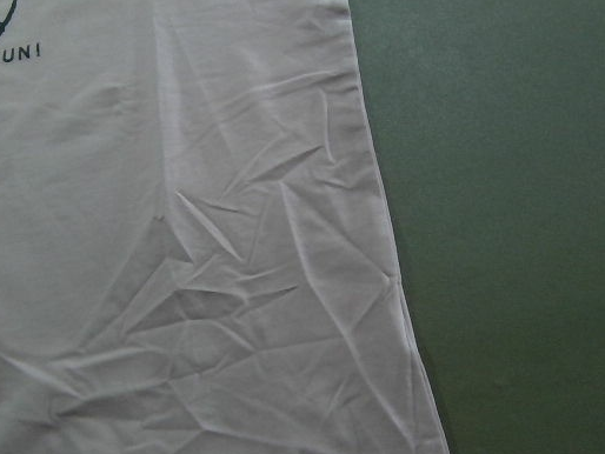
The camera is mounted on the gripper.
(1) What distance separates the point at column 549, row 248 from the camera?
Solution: roughly 9.9 inches
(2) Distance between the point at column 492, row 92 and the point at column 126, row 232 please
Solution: roughly 8.0 inches
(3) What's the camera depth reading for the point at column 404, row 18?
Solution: roughly 11.9 inches
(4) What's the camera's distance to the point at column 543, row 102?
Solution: roughly 10.8 inches
